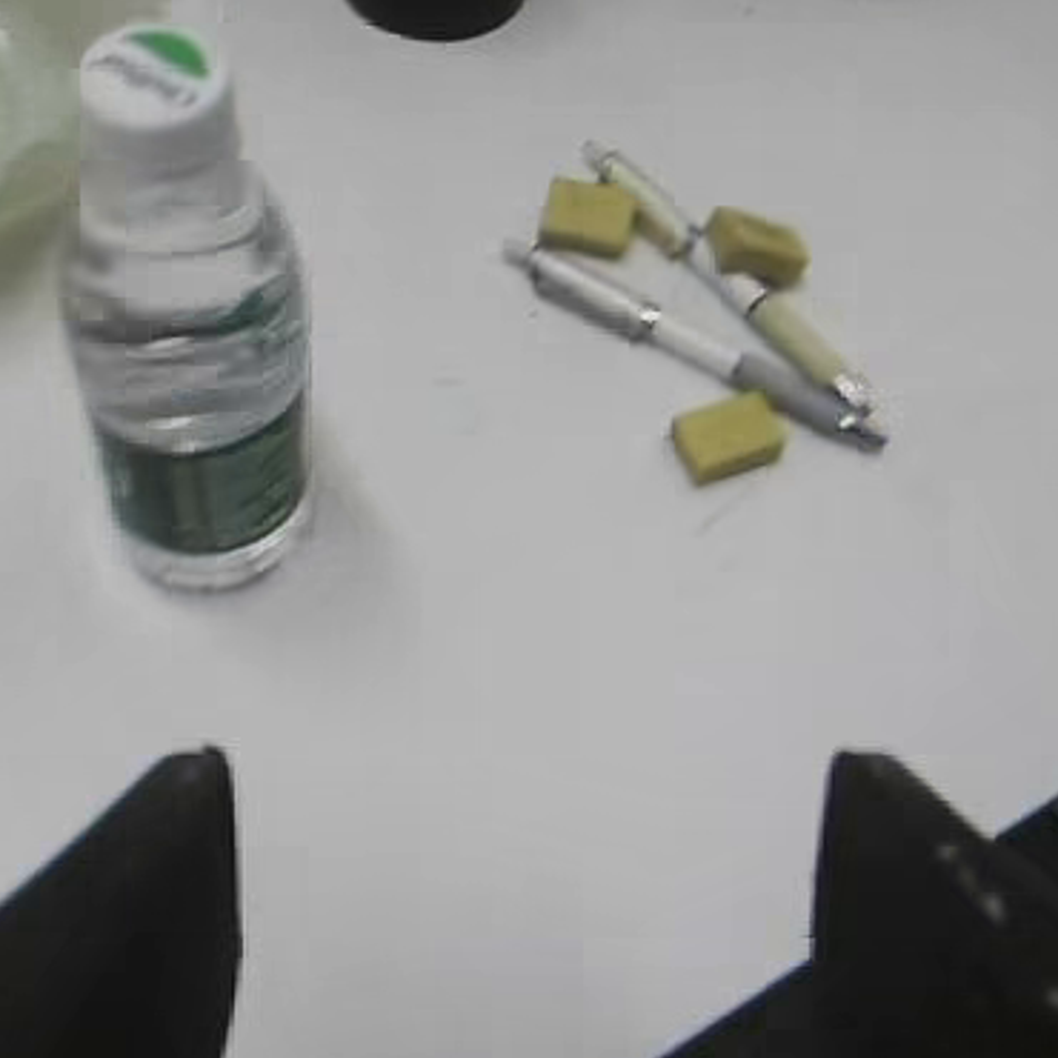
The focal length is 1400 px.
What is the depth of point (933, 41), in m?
0.570
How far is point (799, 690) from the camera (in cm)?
41.3
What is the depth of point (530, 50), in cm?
54.9
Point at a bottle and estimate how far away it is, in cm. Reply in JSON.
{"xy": [184, 327], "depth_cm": 31.6}
